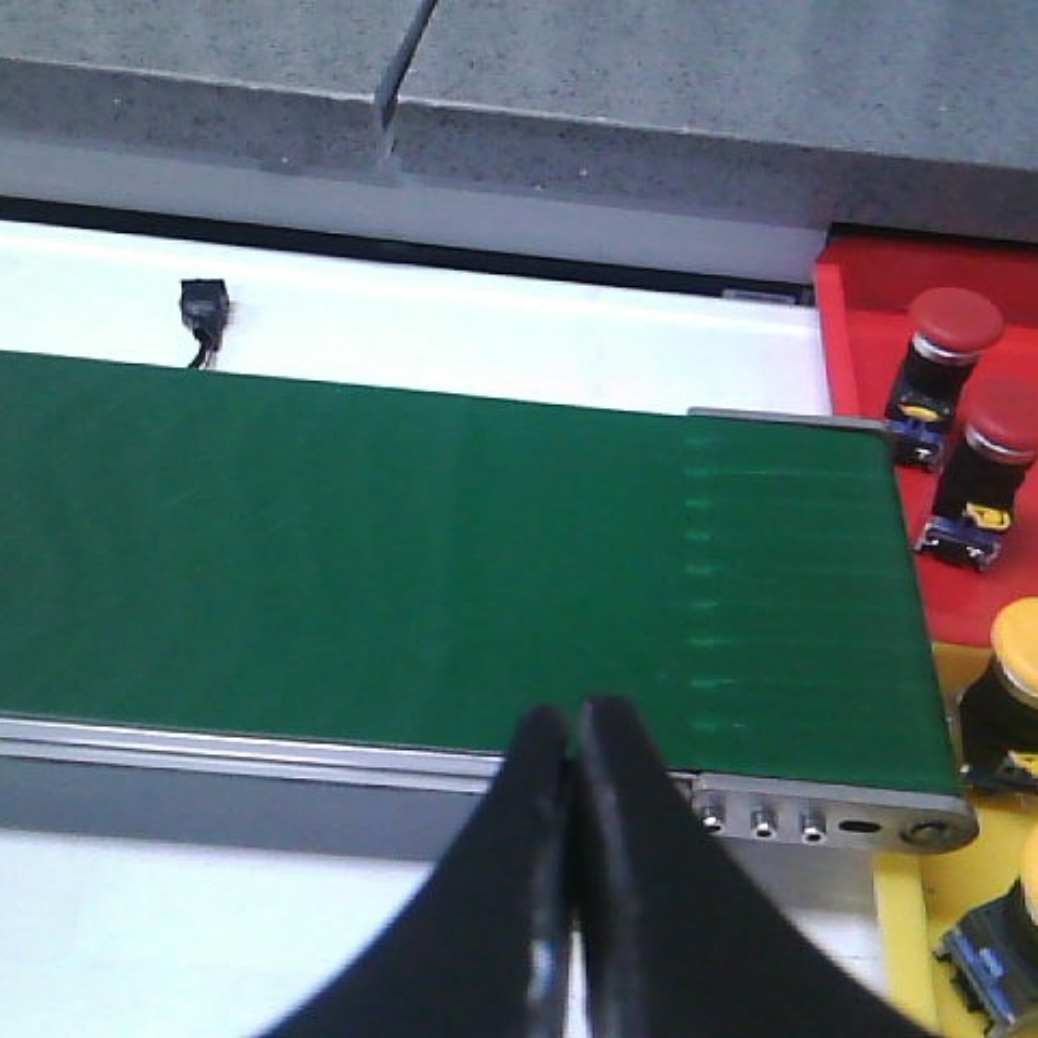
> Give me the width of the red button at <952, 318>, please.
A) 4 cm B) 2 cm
A
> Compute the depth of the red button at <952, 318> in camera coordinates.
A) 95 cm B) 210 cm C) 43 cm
C
